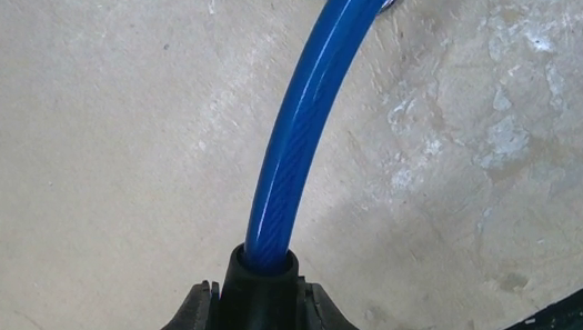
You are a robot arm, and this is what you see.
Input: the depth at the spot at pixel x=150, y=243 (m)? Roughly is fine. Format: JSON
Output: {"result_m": 0.28}
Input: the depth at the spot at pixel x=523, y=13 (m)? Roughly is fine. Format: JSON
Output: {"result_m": 0.19}
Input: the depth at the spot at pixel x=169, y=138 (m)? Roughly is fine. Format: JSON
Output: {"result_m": 0.24}
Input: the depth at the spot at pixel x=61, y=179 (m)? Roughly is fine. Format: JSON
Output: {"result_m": 0.27}
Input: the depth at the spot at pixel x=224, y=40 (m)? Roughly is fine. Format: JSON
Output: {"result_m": 0.21}
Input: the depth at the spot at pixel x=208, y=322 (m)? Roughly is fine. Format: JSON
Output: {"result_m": 0.10}
